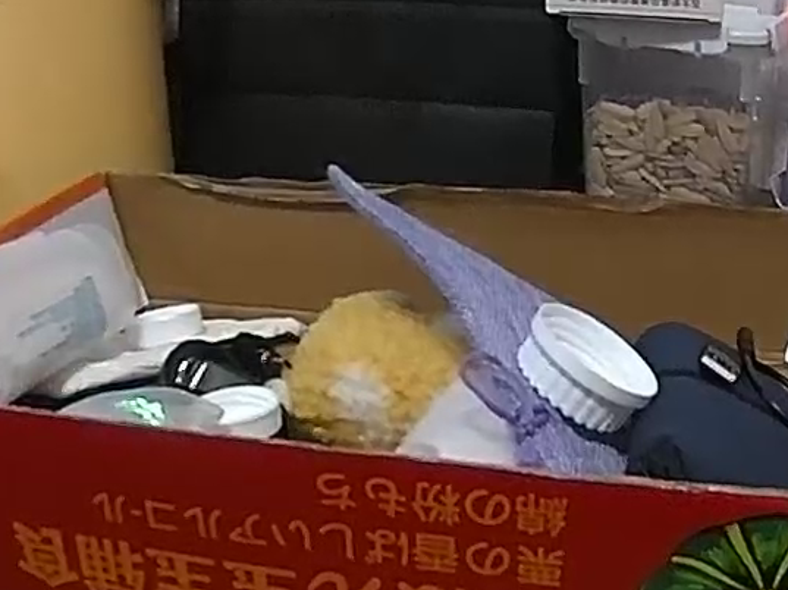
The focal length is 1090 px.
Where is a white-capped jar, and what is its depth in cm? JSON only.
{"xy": [583, 363], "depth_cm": 29.5}
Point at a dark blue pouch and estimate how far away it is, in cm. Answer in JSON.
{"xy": [730, 414], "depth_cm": 29.8}
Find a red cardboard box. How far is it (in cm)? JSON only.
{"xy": [363, 576], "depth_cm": 26.5}
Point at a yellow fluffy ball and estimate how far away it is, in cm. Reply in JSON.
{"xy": [370, 348], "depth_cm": 35.9}
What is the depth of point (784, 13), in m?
0.622
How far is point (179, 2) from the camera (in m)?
0.694
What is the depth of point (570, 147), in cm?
65.0
